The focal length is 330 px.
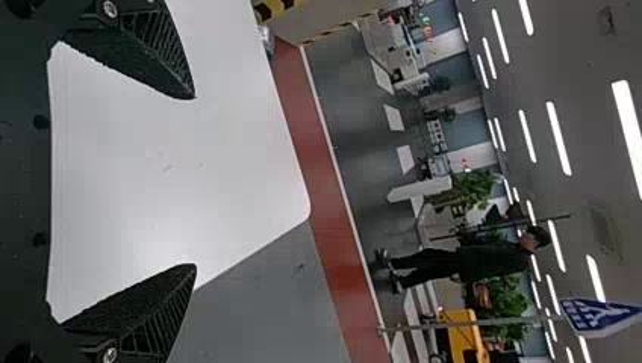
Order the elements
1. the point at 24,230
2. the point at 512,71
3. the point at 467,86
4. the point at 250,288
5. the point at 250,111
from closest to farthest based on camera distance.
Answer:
the point at 24,230
the point at 250,111
the point at 250,288
the point at 512,71
the point at 467,86

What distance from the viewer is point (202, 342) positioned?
1315 mm

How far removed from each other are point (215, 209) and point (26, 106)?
0.329 meters

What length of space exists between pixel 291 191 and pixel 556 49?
548.4cm

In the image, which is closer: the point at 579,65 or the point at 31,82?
the point at 31,82

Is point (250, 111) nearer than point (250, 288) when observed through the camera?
Yes

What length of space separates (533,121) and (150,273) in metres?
7.953

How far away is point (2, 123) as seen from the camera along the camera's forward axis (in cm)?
9.5

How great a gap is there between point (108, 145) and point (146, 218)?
3.07 inches

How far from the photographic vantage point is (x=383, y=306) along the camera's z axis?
3.477 m

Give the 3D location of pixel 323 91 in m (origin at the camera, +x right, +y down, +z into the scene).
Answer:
(-0.027, -0.939, 3.479)

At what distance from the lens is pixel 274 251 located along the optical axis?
1942 mm

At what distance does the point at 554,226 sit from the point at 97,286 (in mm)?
8989

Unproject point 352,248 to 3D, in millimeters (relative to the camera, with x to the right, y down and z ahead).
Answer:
(247, 648, 3101)

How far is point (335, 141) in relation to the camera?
3454 mm

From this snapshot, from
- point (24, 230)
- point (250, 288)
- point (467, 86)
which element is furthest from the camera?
point (467, 86)

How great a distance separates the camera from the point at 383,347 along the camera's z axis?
318.8cm

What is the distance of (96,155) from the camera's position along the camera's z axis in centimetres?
29.7

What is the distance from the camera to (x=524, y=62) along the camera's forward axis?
20.579ft

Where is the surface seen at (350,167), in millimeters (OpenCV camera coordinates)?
(276, -146, 3693)

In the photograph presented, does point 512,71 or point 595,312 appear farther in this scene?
point 512,71

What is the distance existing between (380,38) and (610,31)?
428.5 cm

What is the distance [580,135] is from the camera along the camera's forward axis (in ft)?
14.999
